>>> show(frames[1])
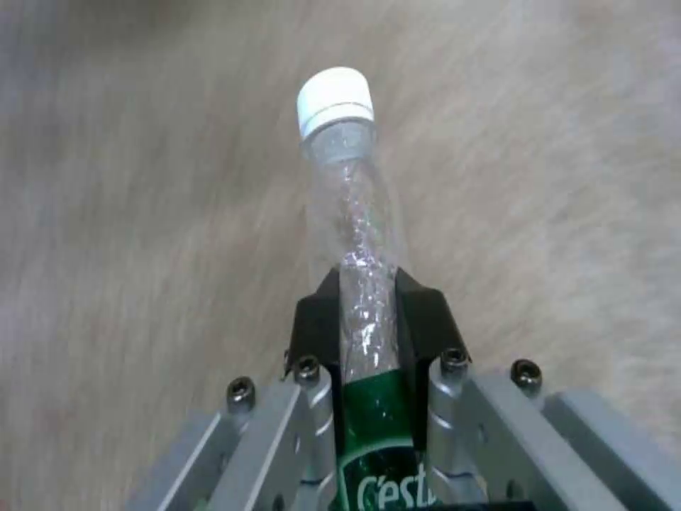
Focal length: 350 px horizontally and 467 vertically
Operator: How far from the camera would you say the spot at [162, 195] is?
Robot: 20.5 cm.
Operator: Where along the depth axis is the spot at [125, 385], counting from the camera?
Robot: 16.7 cm.
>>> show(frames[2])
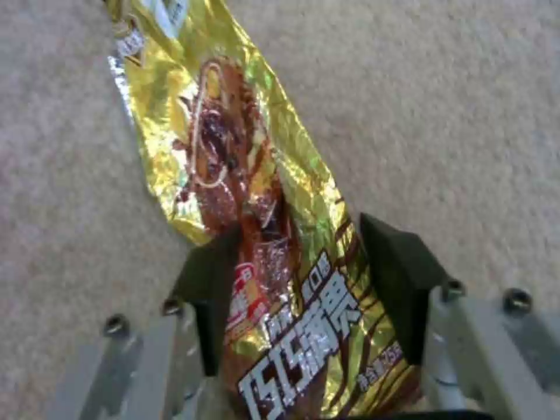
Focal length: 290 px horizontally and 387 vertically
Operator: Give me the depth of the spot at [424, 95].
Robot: 14.1 cm.
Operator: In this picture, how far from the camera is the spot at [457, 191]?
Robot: 13.1 cm.
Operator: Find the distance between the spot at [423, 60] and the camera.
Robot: 14.6 cm.
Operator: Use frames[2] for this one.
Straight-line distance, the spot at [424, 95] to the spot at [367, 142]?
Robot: 3.7 cm.
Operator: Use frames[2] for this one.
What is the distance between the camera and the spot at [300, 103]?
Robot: 13.5 cm.
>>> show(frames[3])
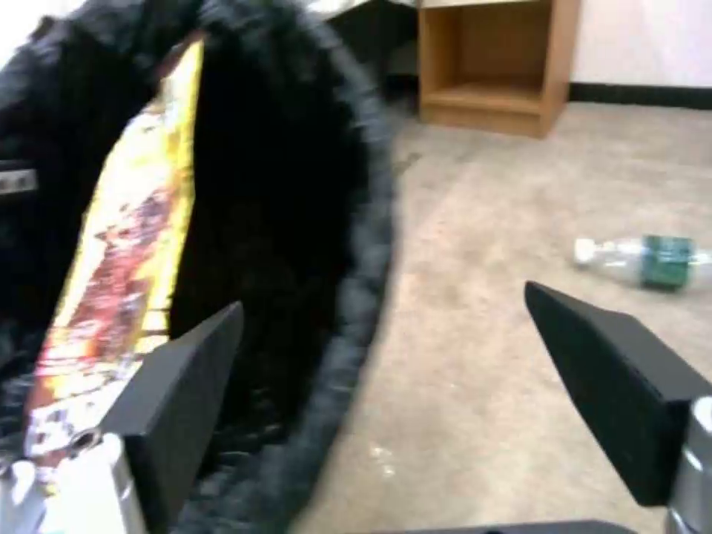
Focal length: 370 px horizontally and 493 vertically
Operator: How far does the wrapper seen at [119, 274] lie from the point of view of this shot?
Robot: 19.3 cm.
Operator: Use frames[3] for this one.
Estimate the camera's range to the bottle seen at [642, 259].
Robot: 56.9 cm.
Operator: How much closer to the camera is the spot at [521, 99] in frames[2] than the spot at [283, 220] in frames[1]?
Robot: 6.6 cm.
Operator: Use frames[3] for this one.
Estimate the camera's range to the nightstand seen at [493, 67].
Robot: 130.8 cm.
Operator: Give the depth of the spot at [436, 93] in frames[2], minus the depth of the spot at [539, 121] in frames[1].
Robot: -13.4 cm.
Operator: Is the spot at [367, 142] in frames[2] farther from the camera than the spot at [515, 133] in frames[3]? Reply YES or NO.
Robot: NO.
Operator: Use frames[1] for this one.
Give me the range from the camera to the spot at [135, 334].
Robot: 17.6 cm.
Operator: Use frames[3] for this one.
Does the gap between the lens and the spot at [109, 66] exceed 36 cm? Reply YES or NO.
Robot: NO.
